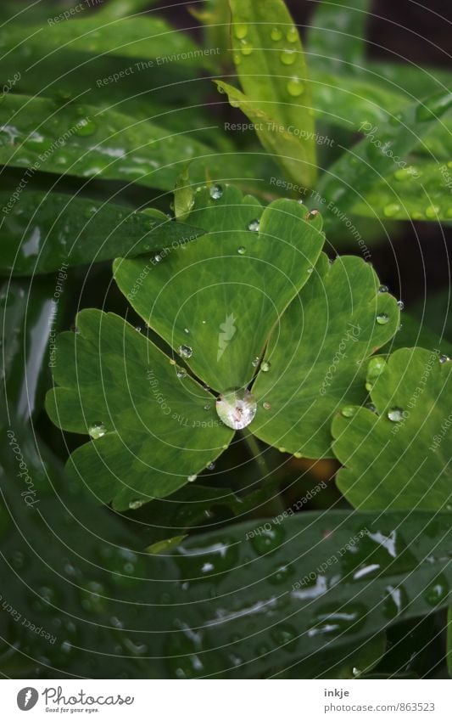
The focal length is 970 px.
1. Give the depth of the large fan-shaped leaf near <226, 283> relative to the camera. A rough figure will do.
12 cm
